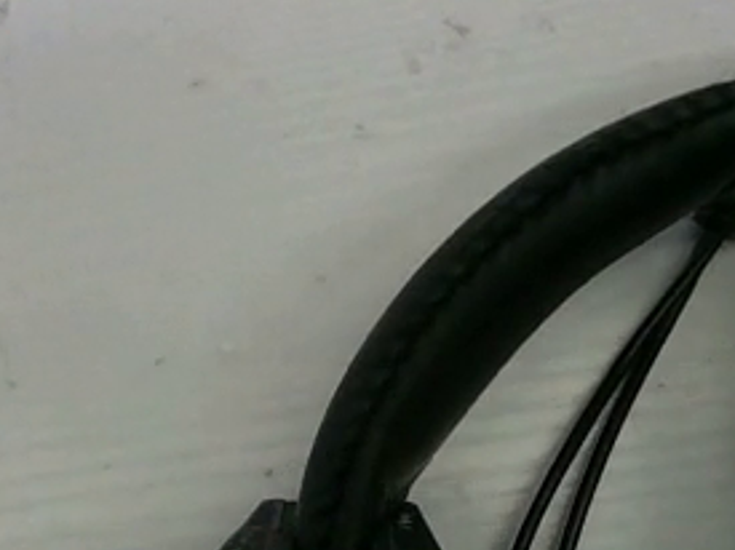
[INFO] depth of the spot at pixel 188,73 (inches): 7
[INFO] the spot at pixel 183,543 ↔ the spot at pixel 551,327 distance (inches): 3
[INFO] the spot at pixel 527,185 z-depth (inches): 6
[INFO] distance camera to the spot at pixel 306,313 (inches): 7
[INFO] the spot at pixel 551,327 distance from lens (inches): 7
